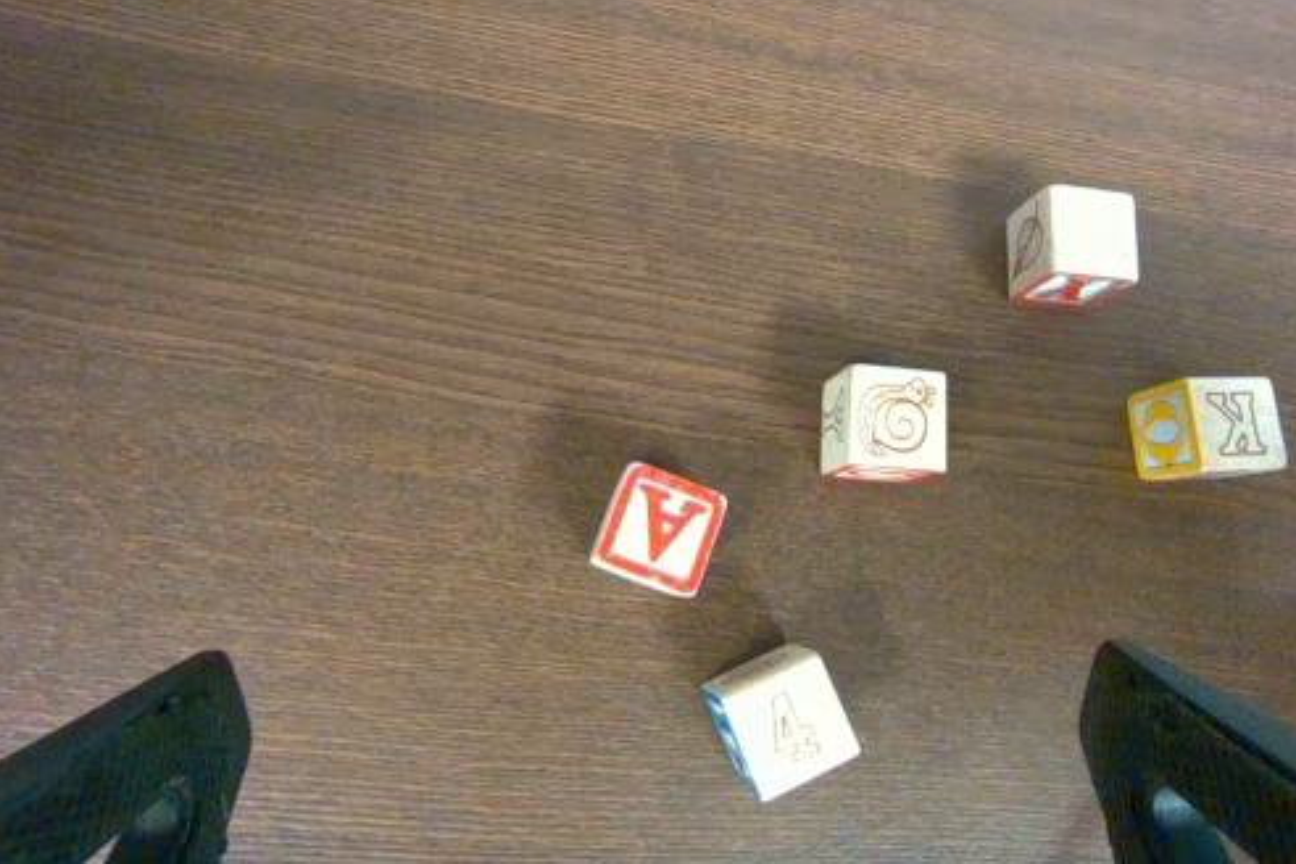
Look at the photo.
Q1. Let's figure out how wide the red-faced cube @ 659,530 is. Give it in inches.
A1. 1.2 inches

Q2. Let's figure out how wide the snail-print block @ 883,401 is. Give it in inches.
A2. 1.5 inches

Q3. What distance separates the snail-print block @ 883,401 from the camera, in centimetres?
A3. 25.9 centimetres

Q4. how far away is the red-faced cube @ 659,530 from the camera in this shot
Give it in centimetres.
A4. 24.2 centimetres

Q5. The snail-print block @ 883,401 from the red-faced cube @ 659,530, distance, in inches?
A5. 3.1 inches

